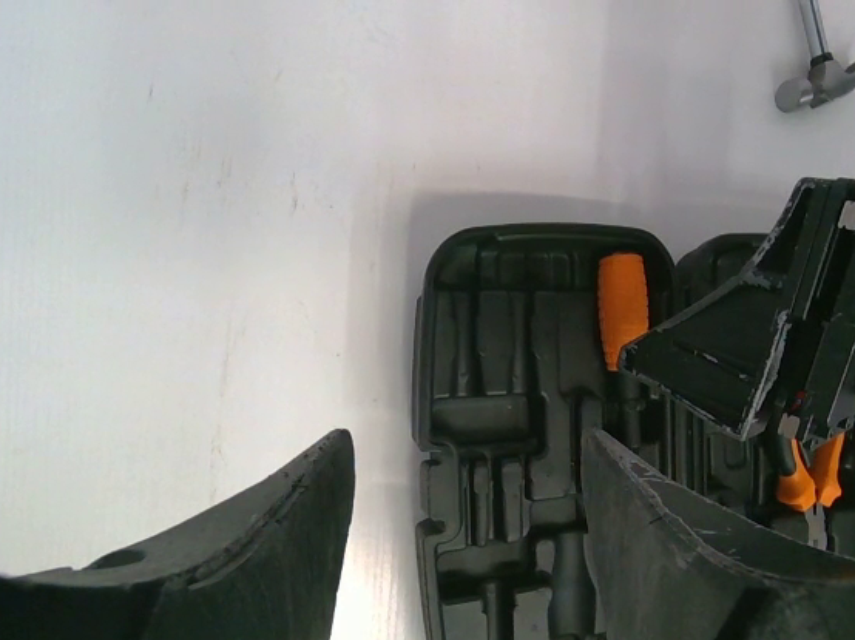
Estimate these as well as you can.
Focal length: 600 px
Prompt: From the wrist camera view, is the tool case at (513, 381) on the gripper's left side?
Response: No.

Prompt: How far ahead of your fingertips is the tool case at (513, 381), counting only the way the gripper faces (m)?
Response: 0.11 m.

